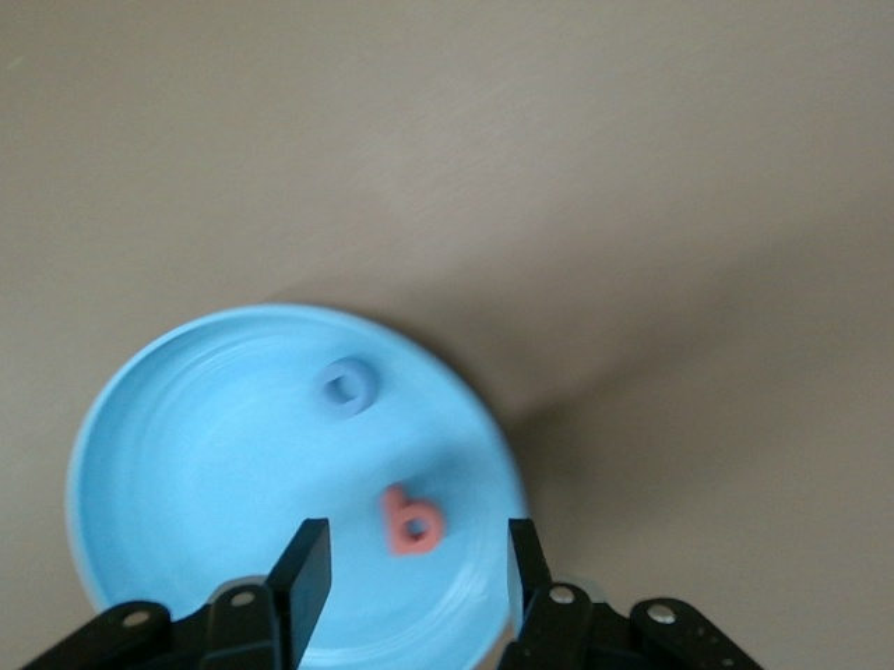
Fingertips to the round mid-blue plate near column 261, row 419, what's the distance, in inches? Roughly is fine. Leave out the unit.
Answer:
4
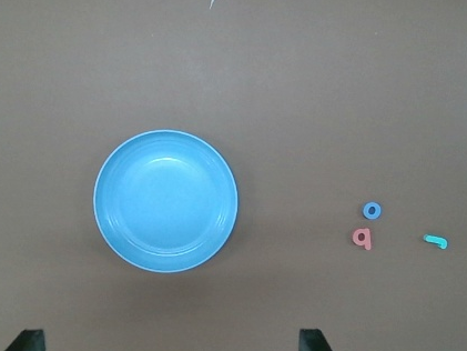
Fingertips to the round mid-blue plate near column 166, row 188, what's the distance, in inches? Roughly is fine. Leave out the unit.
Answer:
18
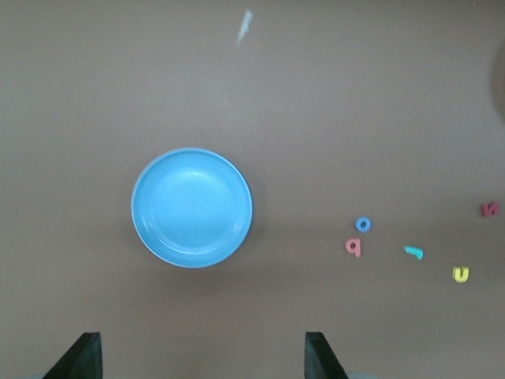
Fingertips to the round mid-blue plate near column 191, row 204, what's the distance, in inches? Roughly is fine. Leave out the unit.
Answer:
17
